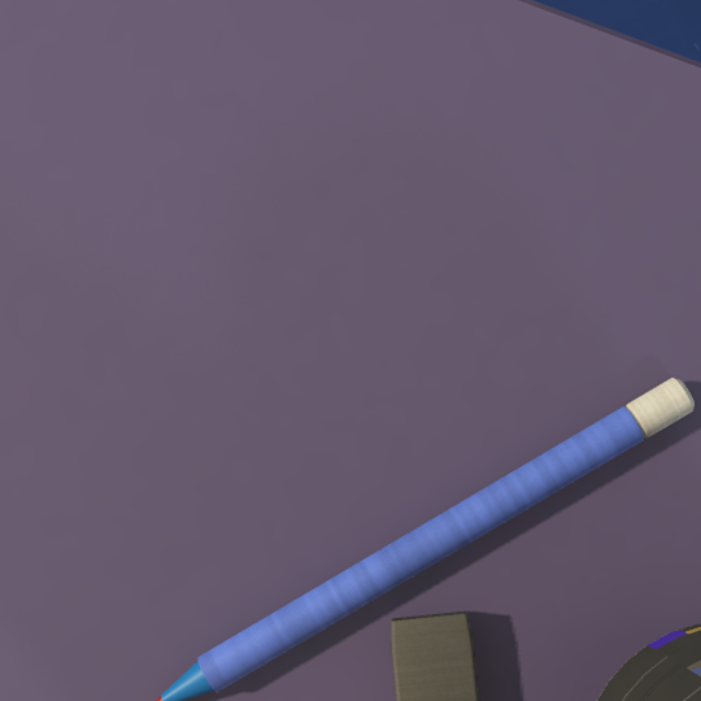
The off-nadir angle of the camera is 7 deg.
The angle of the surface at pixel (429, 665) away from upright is 90 deg.
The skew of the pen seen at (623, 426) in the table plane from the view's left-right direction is 30 deg.
